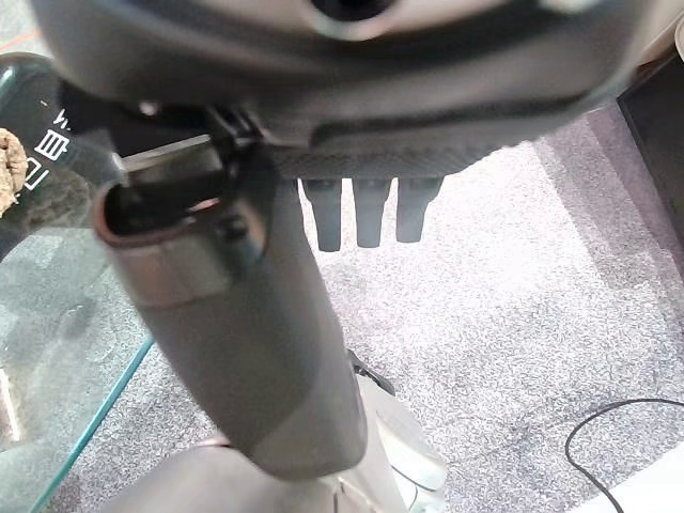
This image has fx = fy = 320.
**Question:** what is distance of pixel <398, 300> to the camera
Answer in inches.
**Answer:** 22.9 in.

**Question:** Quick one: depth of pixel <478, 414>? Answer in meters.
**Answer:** Estimated at 0.552 m.

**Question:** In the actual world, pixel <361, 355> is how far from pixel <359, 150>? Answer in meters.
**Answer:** Approximately 0.537 m.

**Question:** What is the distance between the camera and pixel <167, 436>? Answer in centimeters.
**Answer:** About 57.7 cm.

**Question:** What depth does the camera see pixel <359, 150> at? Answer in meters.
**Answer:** Roughly 0.063 m from the viewpoint.

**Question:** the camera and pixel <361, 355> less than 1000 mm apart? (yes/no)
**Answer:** Yes

